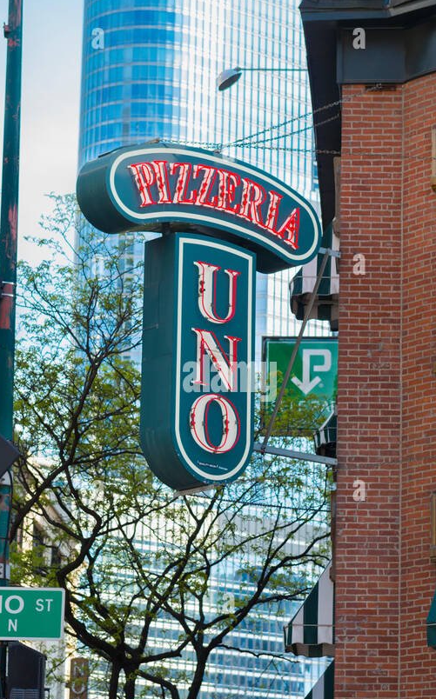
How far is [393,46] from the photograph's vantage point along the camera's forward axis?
19.3 m

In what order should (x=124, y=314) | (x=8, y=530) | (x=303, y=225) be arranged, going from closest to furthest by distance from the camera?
1. (x=8, y=530)
2. (x=303, y=225)
3. (x=124, y=314)

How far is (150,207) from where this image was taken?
18310mm

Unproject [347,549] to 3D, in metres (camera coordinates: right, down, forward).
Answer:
(1.55, 2.39, 17.74)

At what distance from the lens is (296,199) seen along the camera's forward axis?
1954 centimetres

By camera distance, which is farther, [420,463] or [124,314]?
[124,314]

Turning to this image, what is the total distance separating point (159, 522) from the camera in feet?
107

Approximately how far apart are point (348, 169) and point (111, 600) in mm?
18643

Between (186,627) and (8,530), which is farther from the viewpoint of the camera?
(186,627)

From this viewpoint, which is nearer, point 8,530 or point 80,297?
point 8,530

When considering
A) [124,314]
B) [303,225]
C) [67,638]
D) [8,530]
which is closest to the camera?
[8,530]

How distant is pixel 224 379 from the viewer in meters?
18.0

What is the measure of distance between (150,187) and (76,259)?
1171 cm

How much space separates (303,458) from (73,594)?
10916 millimetres

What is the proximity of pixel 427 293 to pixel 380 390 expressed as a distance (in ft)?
4.30

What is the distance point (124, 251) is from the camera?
30.8m

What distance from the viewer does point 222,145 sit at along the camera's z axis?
20.3 metres

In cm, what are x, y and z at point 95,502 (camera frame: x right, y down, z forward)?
(-239, 299, 2910)

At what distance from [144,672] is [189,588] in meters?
3.31

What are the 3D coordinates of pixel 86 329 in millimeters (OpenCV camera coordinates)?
(-2480, -367, 28317)

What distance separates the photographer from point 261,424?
29.5 meters

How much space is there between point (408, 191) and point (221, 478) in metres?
4.32

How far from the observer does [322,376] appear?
20.6 m
